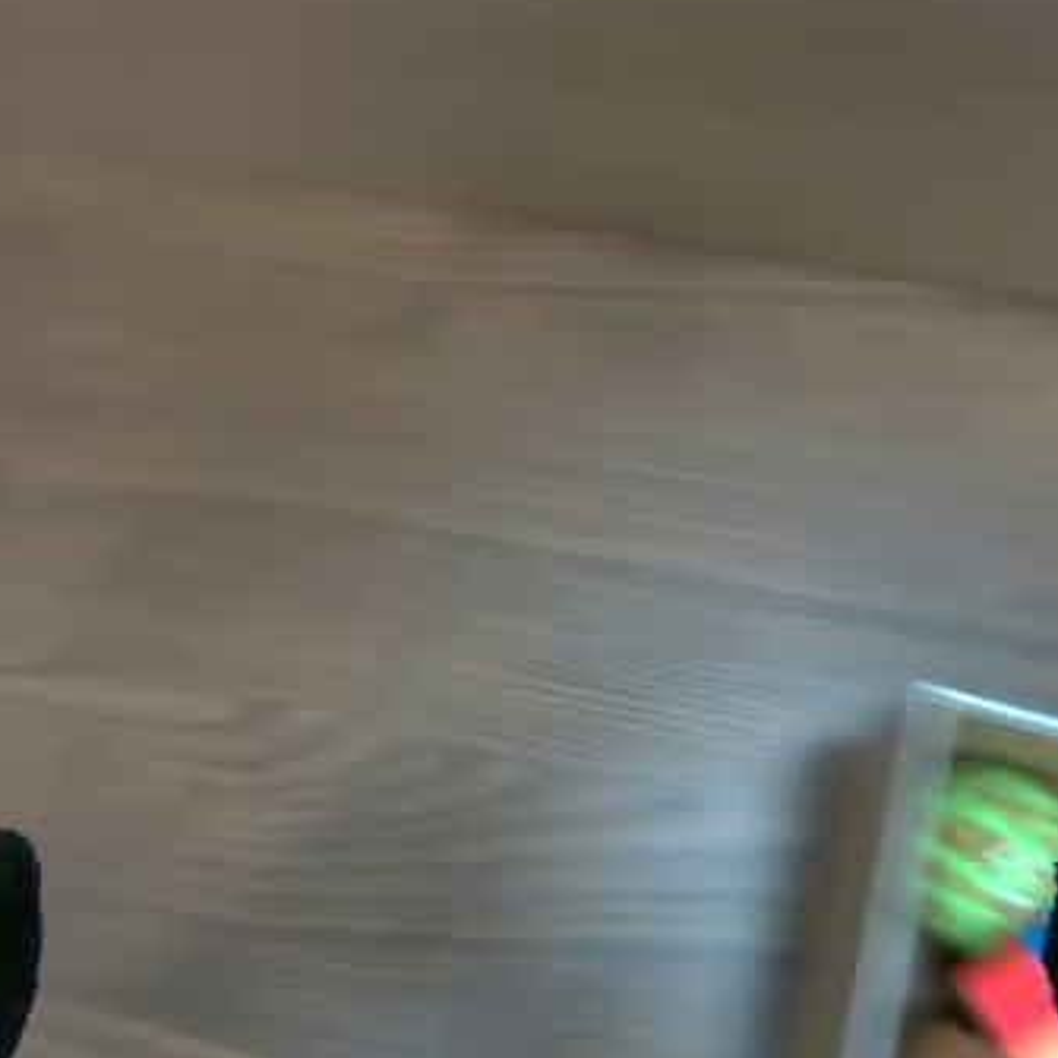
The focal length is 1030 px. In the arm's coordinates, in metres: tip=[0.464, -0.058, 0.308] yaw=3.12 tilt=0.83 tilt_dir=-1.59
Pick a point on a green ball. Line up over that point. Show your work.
Green ball: at (996, 847)
Where the gripper would land: (549, 917)
Error right in the picture ≈ 0.146 m
Error up in the picture ≈ 0.022 m
Picture right, in the arm's axes = (cos(yaw), sin(yaw)) = (cos(3.12), sin(3.12)) = (-1.000, 0.022)
Picture up, in the arm's axes = (-sin(yaw), cos(yaw)) = (-0.022, -1.000)
Move = error right × picture right + error up × picture up = 0.146 × (-1.000, 0.022) + 0.022 × (-0.022, -1.000) = (-0.146, -0.019) m
Target = tip + move = (0.464, -0.058) + (-0.146, -0.019) = (0.318, -0.077) m
Length of the move = √((-0.146)² + (-0.019)²) = 0.147 m
Lined up already (within 0.02 m)? 0.147 ≥ 0.02, so no
